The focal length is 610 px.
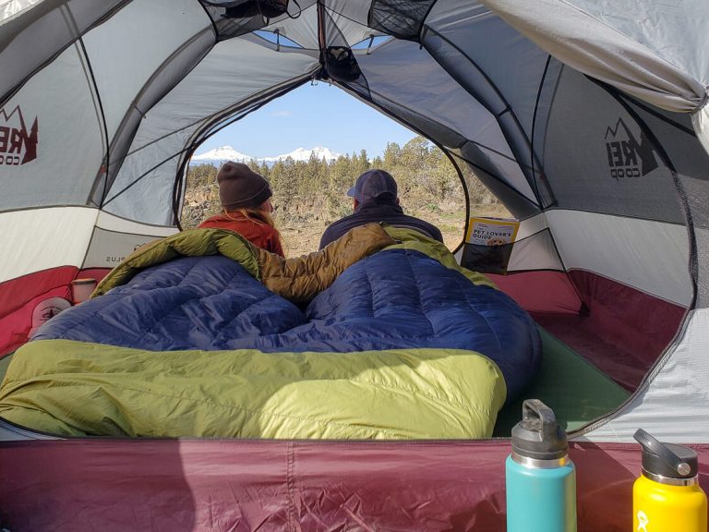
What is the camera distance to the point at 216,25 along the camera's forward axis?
3167 millimetres

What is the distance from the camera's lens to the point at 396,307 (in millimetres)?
1797

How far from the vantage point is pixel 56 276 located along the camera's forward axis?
3.01 m

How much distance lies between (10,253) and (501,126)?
8.15ft

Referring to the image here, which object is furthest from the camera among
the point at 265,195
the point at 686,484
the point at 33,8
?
the point at 265,195

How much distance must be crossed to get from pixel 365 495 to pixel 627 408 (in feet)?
1.88

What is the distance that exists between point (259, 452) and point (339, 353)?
13.2 inches

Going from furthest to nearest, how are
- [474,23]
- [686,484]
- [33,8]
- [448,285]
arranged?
1. [474,23]
2. [448,285]
3. [33,8]
4. [686,484]

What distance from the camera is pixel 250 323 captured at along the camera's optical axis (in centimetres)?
177

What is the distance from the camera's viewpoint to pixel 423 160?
8.95 metres

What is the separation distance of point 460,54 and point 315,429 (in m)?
2.44

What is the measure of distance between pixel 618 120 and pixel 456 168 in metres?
1.52

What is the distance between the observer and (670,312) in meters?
2.30

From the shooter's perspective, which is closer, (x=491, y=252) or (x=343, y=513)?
(x=343, y=513)

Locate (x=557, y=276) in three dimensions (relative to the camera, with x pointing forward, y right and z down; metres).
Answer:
(3.23, 1.04, 0.05)

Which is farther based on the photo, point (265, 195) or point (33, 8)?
point (265, 195)

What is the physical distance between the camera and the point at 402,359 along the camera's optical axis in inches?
55.1

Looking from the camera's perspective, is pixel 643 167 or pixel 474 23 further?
pixel 474 23

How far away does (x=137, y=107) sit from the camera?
3.26 m

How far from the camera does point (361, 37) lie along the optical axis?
3.46 m

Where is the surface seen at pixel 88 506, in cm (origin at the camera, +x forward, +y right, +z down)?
(118, -53, 47)

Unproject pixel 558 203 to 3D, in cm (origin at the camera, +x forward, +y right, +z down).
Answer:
(303, 98, -30)

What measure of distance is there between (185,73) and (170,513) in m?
2.73
